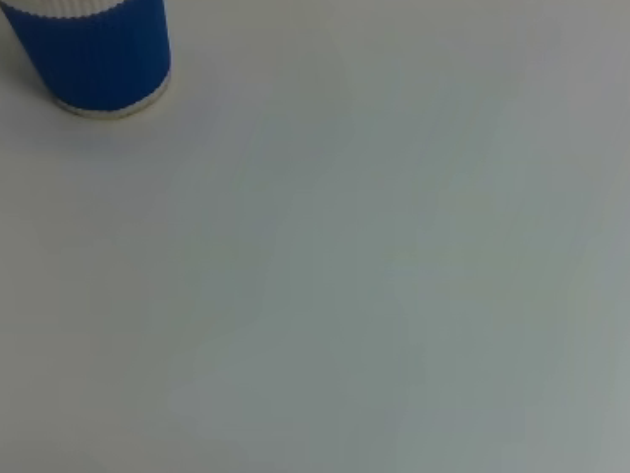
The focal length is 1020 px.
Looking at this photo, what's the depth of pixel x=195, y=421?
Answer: About 37.3cm
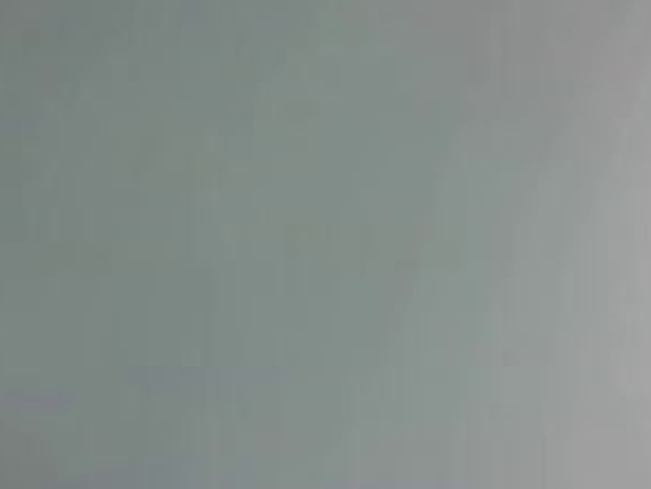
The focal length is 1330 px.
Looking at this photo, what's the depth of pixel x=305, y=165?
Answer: About 41.7cm
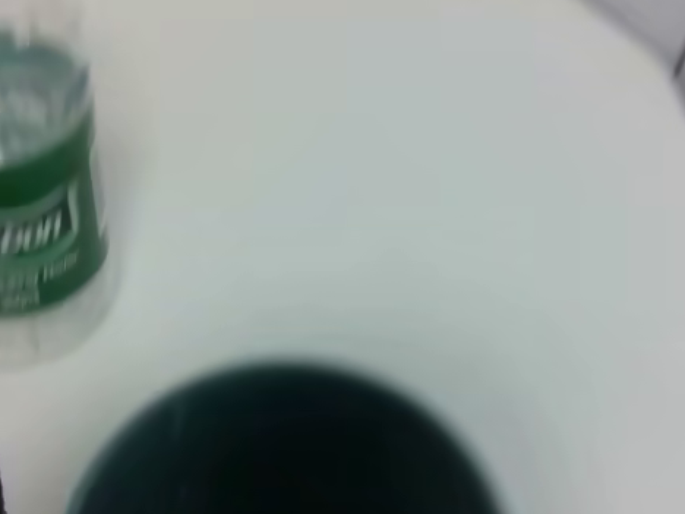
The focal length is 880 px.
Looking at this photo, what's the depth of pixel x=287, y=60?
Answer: About 41.3cm
